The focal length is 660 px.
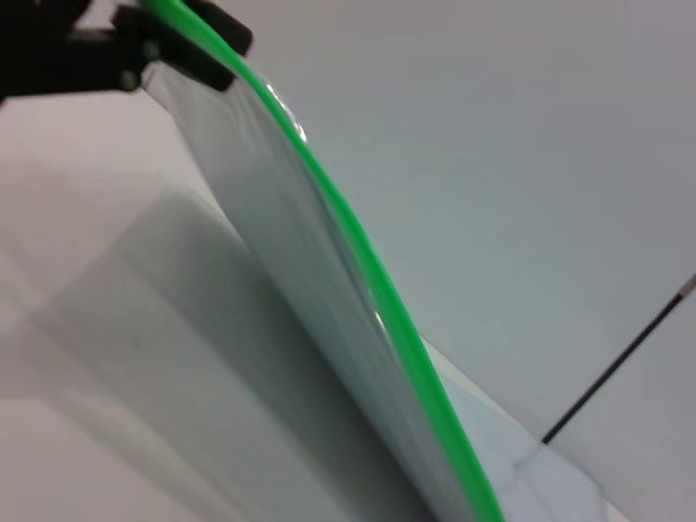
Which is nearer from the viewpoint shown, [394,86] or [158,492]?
[158,492]

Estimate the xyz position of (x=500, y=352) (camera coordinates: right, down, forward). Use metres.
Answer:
(0.091, 0.056, 0.411)

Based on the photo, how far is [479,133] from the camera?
0.397 meters

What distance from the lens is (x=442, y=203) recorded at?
0.414m

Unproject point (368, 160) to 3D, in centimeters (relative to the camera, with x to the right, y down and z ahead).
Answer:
(0.8, -6.8, 43.6)

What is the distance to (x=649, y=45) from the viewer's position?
353 millimetres

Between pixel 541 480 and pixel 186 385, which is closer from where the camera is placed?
pixel 186 385

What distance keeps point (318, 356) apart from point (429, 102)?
17.4 cm

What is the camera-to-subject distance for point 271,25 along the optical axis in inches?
18.27

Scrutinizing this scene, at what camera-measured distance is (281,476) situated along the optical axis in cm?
29.2

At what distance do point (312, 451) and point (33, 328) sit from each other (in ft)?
0.441

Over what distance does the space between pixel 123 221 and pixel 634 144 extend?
0.920 ft

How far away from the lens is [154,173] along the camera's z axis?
0.404 meters

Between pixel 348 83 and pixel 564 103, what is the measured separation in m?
0.142

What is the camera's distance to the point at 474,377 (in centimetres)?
42.1

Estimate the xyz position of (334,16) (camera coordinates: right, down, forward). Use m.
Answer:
(-0.014, -0.163, 0.441)

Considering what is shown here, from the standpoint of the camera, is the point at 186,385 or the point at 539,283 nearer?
the point at 186,385

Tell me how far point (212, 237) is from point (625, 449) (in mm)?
269

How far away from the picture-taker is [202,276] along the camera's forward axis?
355 millimetres

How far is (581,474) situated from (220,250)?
9.92 inches

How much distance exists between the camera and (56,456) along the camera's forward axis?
0.253 metres
